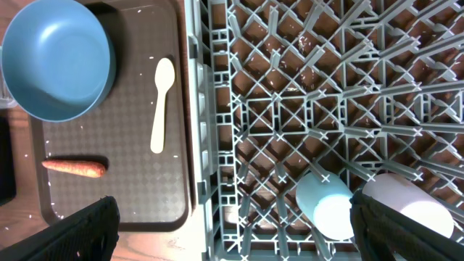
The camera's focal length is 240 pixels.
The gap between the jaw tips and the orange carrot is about 0.40 m.
